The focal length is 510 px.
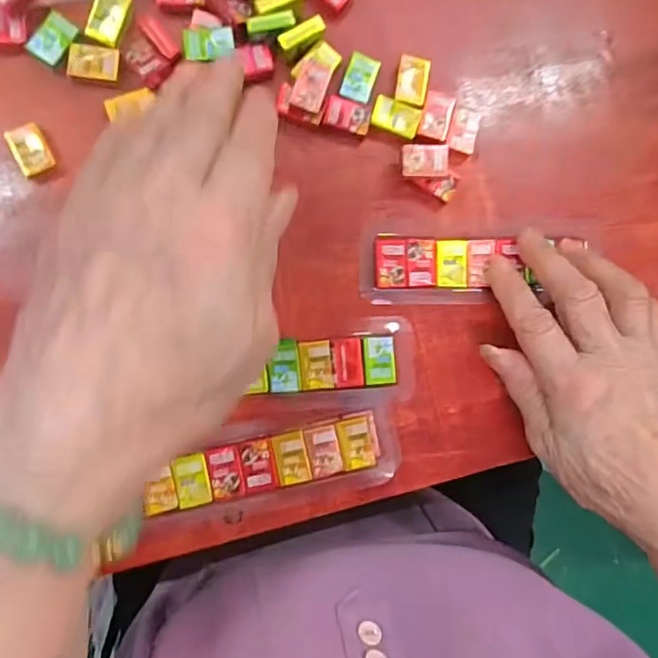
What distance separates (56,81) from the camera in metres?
0.27

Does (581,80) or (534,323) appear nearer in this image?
(534,323)

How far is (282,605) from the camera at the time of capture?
0.884 feet

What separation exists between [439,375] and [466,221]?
9.0cm

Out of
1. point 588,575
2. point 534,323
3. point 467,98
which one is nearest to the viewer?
point 534,323

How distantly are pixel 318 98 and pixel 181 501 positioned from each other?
219 mm

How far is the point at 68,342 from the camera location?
0.458 feet

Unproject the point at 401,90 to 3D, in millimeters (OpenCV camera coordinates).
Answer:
(40, -131, 283)

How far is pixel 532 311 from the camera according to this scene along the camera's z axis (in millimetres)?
263

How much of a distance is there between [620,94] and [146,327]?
0.31 m

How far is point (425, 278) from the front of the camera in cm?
28.1

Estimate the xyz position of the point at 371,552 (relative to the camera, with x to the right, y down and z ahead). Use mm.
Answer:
(26, 141, 320)

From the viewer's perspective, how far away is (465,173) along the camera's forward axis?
0.29 meters

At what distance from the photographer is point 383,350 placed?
0.913 ft

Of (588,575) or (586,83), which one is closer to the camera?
(586,83)

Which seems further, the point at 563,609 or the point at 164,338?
the point at 563,609

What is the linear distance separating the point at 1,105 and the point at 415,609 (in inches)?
13.79

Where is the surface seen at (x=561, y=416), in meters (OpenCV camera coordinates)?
(0.113, 0.043, 0.250)

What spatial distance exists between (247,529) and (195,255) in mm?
180

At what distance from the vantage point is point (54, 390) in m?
0.14

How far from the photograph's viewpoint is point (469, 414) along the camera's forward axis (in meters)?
0.29

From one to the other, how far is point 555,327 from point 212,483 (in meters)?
0.19

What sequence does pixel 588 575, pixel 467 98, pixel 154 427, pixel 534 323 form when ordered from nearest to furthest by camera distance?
pixel 154 427 → pixel 534 323 → pixel 467 98 → pixel 588 575
